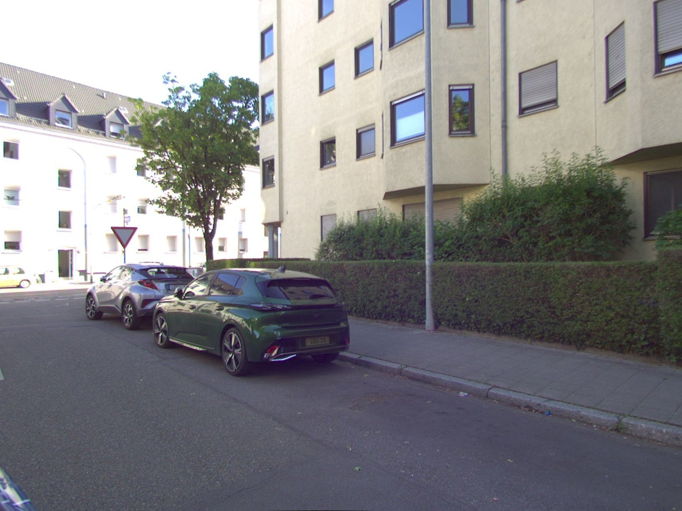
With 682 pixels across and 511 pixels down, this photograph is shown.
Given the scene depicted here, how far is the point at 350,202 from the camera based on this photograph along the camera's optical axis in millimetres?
14623

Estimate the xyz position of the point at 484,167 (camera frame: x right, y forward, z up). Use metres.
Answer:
(3.61, 10.87, 2.17)

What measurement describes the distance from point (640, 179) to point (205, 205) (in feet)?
56.8

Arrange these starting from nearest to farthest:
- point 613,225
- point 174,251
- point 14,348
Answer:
1. point 14,348
2. point 613,225
3. point 174,251

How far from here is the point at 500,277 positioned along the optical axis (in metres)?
7.38

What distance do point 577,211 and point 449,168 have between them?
152 inches

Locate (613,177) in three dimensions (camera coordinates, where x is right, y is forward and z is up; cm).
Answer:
(525, 842, 146)

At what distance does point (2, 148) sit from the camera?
27.8m

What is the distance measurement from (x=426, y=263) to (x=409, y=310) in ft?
3.37

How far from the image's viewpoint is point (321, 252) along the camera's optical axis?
12921 millimetres

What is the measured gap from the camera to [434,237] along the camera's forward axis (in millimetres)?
8418

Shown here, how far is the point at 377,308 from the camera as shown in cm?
957

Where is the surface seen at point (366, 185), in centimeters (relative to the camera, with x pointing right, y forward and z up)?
(85, 1405, 227)

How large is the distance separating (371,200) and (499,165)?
4.34m

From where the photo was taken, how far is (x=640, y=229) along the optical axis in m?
8.61

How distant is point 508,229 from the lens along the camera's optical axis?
8329 millimetres

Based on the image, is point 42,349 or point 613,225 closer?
point 42,349

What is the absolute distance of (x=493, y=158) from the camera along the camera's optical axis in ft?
35.5

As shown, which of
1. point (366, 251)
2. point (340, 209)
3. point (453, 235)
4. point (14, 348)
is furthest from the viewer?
point (340, 209)

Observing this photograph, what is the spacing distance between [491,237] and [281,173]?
10865 mm

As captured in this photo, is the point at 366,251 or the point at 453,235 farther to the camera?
the point at 366,251

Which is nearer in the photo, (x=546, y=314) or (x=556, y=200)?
(x=546, y=314)

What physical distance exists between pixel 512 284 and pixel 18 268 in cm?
2976
